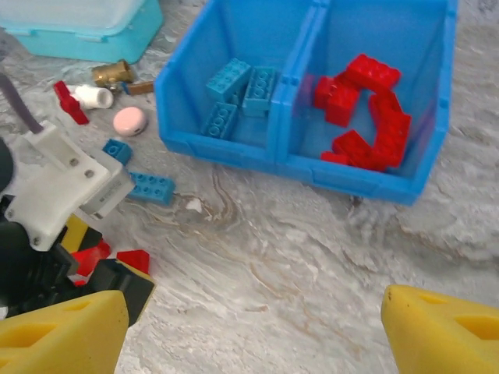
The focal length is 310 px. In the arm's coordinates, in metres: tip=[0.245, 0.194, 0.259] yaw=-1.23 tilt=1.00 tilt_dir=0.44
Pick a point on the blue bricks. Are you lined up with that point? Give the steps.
Blue bricks: at (227, 79)
Going straight down, the gripper lands at: (291, 349)
Error right in the picture: about -0.059 m
Error up in the picture: about 0.332 m
Picture right, in the arm's axes = (cos(yaw), sin(yaw)) = (cos(-1.23), sin(-1.23)) = (0.334, -0.942)
Picture up, in the arm's axes = (-sin(yaw), cos(yaw)) = (0.942, 0.334)
Move = error right * picture right + error up * picture up = -0.059 * (0.334, -0.942) + 0.332 * (0.942, 0.334) = (0.293, 0.166) m
New position = tip + move = (0.245, 0.194) + (0.293, 0.166) = (0.538, 0.360) m
Length of the move = sqrt(0.293^2 + 0.166^2) = 0.337 m
Lined up (within 0.02 m)? 0.337 >= 0.02, so no
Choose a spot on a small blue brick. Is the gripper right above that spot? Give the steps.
Small blue brick: at (117, 149)
Going straight down, the gripper lands at: (291, 349)
Error right in the picture: about -0.219 m
Error up in the picture: about 0.250 m
Picture right, in the arm's axes = (cos(yaw), sin(yaw)) = (cos(-1.23), sin(-1.23)) = (0.334, -0.942)
Picture up, in the arm's axes = (-sin(yaw), cos(yaw)) = (0.942, 0.334)
Move = error right * picture right + error up * picture up = -0.219 * (0.334, -0.942) + 0.250 * (0.942, 0.334) = (0.162, 0.290) m
New position = tip + move = (0.245, 0.194) + (0.162, 0.290) = (0.407, 0.484) m
Length of the move = sqrt(0.162^2 + 0.290^2) = 0.332 m
Lined up (within 0.02 m)? 0.332 >= 0.02, so no
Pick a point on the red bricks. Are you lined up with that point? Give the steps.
Red bricks: at (341, 105)
Going straight down, the gripper lands at: (291, 349)
Error right in the picture: about 0.087 m
Error up in the picture: about 0.269 m
Picture right, in the arm's axes = (cos(yaw), sin(yaw)) = (cos(-1.23), sin(-1.23)) = (0.334, -0.942)
Picture up, in the arm's axes = (-sin(yaw), cos(yaw)) = (0.942, 0.334)
Move = error right * picture right + error up * picture up = 0.087 * (0.334, -0.942) + 0.269 * (0.942, 0.334) = (0.282, 0.008) m
New position = tip + move = (0.245, 0.194) + (0.282, 0.008) = (0.527, 0.202) m
Length of the move = sqrt(0.282^2 + 0.008^2) = 0.282 m
Lined up (within 0.02 m)? 0.282 >= 0.02, so no
